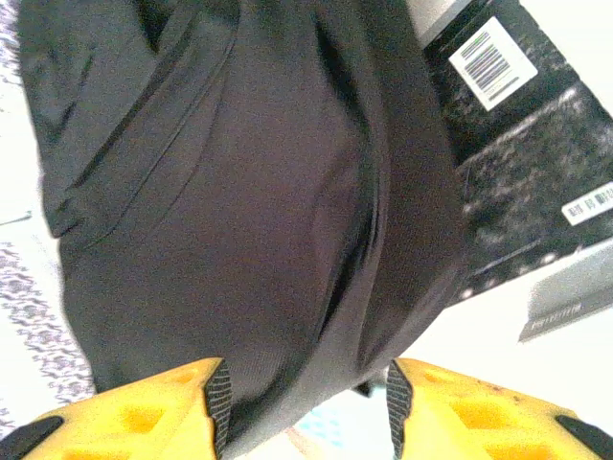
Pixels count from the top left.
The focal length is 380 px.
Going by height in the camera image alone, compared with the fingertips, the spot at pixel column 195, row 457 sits lower.
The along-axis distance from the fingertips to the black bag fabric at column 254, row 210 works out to 15.8 centimetres.
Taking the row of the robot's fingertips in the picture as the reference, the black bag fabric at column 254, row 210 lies above it.
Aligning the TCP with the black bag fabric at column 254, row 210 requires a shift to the left.
